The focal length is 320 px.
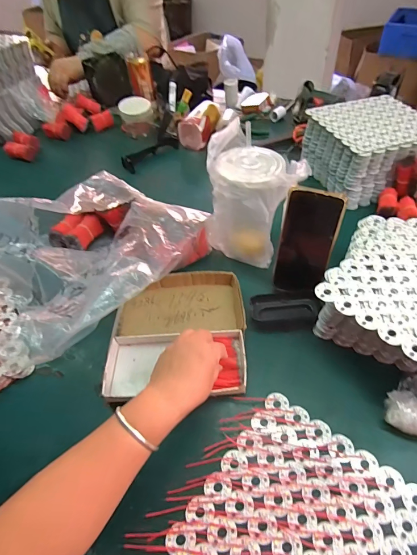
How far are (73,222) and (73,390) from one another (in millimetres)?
343

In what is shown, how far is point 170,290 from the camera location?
543 mm

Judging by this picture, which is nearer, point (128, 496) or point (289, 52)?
point (128, 496)

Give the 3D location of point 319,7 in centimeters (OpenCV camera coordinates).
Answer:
(55.8, -130.8, 170.7)

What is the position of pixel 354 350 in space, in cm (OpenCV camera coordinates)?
(21.5, 10.9, 43.9)

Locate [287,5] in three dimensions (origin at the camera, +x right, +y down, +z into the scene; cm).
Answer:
(41.1, -133.8, 175.8)

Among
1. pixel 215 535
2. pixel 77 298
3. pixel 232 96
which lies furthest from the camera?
pixel 232 96

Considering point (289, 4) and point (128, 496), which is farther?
point (289, 4)

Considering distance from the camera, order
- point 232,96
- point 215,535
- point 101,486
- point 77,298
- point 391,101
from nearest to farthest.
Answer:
point 101,486 < point 215,535 < point 77,298 < point 391,101 < point 232,96

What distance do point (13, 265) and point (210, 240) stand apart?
0.317 metres

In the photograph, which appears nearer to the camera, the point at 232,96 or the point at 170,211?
the point at 170,211

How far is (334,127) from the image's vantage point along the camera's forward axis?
68.5 cm

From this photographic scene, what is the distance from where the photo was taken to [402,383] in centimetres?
39.0

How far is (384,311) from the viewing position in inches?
14.70

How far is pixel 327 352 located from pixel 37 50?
1326 mm

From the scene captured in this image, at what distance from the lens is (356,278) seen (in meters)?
0.416

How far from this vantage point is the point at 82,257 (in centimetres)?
57.5

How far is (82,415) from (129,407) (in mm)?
176

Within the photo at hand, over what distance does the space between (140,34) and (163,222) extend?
0.807 metres

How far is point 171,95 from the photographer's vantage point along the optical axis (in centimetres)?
97.0

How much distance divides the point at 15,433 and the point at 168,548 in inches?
9.76

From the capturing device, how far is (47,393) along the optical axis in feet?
1.460

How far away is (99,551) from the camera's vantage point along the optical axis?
305 millimetres
